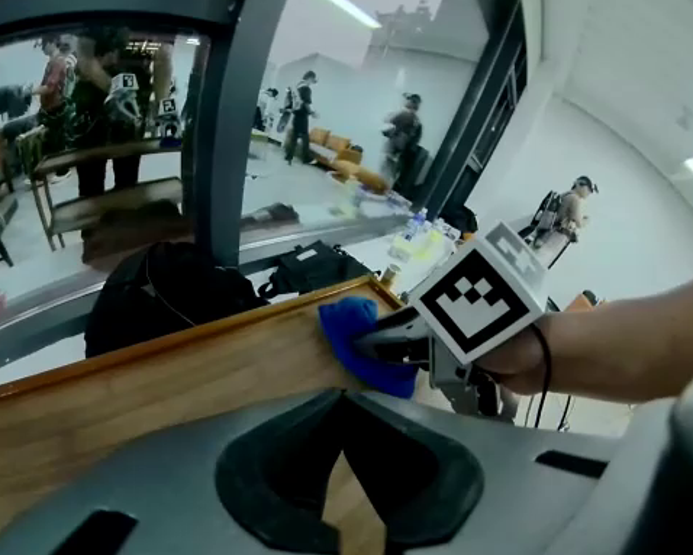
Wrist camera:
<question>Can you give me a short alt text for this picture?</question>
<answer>Gripper holding blue cloth on wooden surface</answer>
<question>What's the camera's distance to the spot at (196, 193)? Round it. Spell it out.</question>
<answer>Forty-four centimetres</answer>
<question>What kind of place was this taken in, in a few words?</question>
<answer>An indoor room with large glass panels</answer>
<question>How much more depth does the spot at (502, 181) have than the cloth seen at (348, 331)? Round it. Spell it out.</question>
<answer>One hundred seventy-eight centimetres</answer>
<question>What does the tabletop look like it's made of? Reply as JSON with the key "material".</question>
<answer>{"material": "wood"}</answer>
<question>Find the distance between the cloth seen at (348, 331) and the spot at (525, 212). Round it. Spell it out.</question>
<answer>Two hundred eighty-one centimetres</answer>
<question>Would you say the spot at (516, 125) lies more than 300 centimetres from where the camera is?</question>
<answer>Nope</answer>
